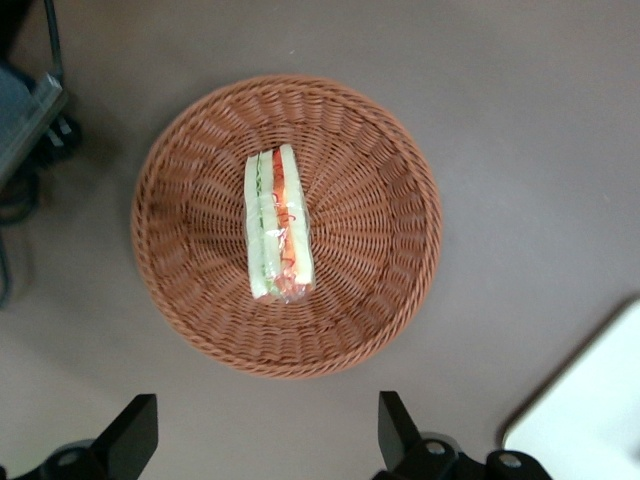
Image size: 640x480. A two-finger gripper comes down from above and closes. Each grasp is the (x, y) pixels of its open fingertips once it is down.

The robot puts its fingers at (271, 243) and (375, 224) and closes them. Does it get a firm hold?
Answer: No

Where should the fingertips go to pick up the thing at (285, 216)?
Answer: [[232, 259], [327, 236]]

